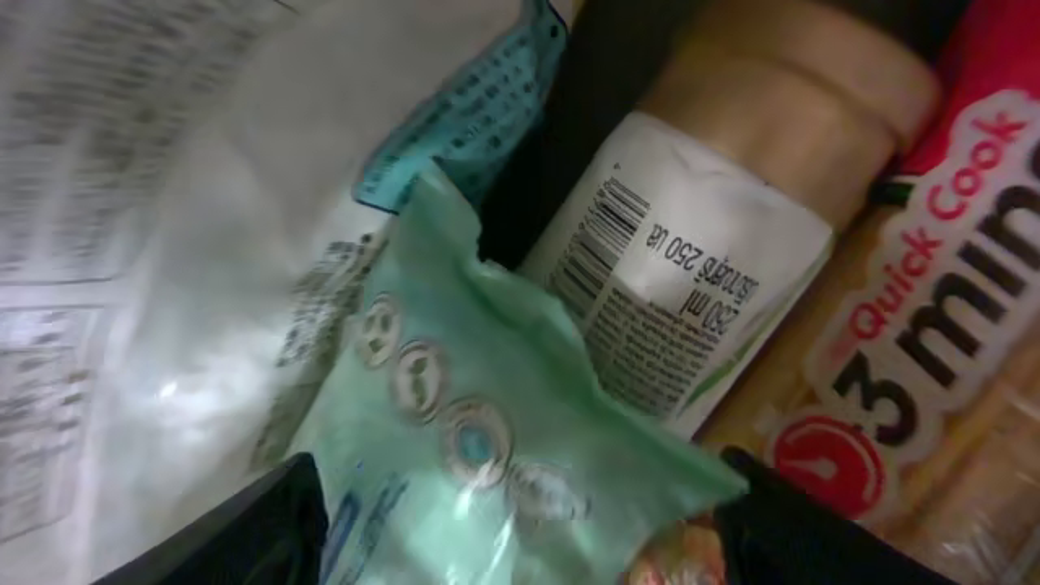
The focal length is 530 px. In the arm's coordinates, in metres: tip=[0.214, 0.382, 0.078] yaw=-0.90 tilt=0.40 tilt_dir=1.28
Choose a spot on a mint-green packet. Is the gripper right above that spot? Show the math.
Mint-green packet: at (489, 431)
Spot straight below the gripper: (517, 480)
Gap right in the image ≈ -0.004 m
Gap up in the image ≈ 0.011 m
Image right, in the arm's axes = (cos(yaw), sin(yaw)) = (cos(-0.90), sin(-0.90)) = (0.622, -0.783)
Image up, in the arm's axes = (-sin(yaw), cos(yaw)) = (0.783, 0.622)
Move = gap right * image right + gap up * image up = -0.004 * (0.622, -0.783) + 0.011 * (0.783, 0.622) = (0.006, 0.010) m
Target = tip + move = (0.214, 0.382) + (0.006, 0.010) = (0.220, 0.392) m
Length of the move = sqrt(0.006^2 + 0.010^2) = 0.012 m
Lined up (within 0.02 m)? 0.012 < 0.02, so yes
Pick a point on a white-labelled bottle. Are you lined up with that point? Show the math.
White-labelled bottle: at (689, 267)
Spot straight below the gripper: (517, 480)
Gap right in the image ≈ 0.028 m
Gap up in the image ≈ 0.039 m
Image right, in the arm's axes = (cos(yaw), sin(yaw)) = (cos(-0.90), sin(-0.90)) = (0.622, -0.783)
Image up, in the arm's axes = (-sin(yaw), cos(yaw)) = (0.783, 0.622)
Move = gap right * image right + gap up * image up = 0.028 * (0.622, -0.783) + 0.039 * (0.783, 0.622) = (0.048, 0.002) m
Target = tip + move = (0.214, 0.382) + (0.048, 0.002) = (0.262, 0.384) m
Length of the move = sqrt(0.048^2 + 0.002^2) = 0.048 m
Lined up (within 0.02 m)? 0.048 >= 0.02, so no
